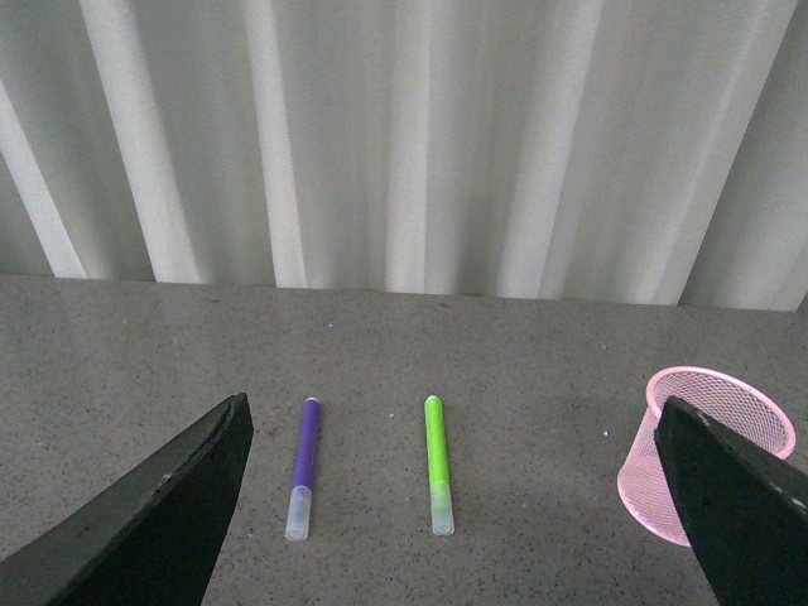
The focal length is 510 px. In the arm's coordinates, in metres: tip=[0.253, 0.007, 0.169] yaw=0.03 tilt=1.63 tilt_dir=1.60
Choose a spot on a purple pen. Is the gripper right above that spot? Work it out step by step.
Purple pen: pixel (307, 447)
Going straight down, the gripper lands: below the picture
Error right in the picture ≈ -0.082 m
Error up in the picture ≈ 0.238 m
Picture right, in the arm's axes = (cos(yaw), sin(yaw)) = (cos(0.03), sin(0.03)) = (1.000, 0.030)
Picture up, in the arm's axes = (-sin(yaw), cos(yaw)) = (-0.030, 1.000)
Move = error right · picture right + error up · picture up = -0.082 · (1.000, 0.030) + 0.238 · (-0.030, 1.000) = (-0.089, 0.236) m
Target = tip + move = (0.253, 0.007) + (-0.089, 0.236) = (0.164, 0.243) m
Length of the move = √((-0.089)² + 0.236²) = 0.252 m
Lined up (within 0.02 m)? 0.252 ≥ 0.02, so no
